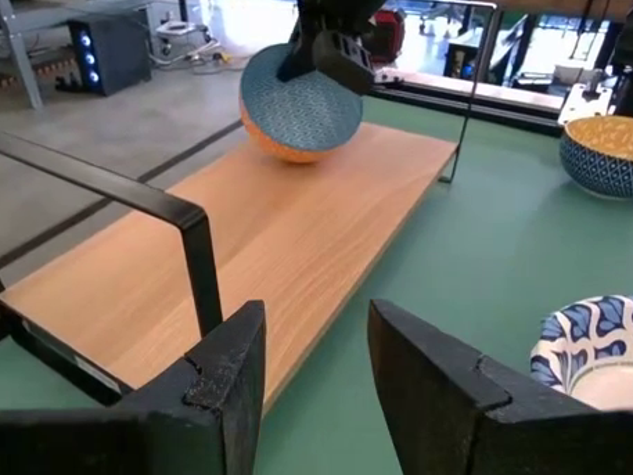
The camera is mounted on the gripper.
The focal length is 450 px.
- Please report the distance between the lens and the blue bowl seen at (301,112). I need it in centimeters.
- It's about 45.2 cm away.
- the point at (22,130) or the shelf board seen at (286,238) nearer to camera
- The shelf board seen at (286,238) is in front.
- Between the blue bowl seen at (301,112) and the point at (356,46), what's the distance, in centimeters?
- roughly 9.7 cm
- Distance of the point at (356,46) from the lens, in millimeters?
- Maybe 376 mm.
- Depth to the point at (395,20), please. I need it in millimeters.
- That's 3554 mm.
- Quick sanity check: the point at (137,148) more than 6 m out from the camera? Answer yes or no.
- No
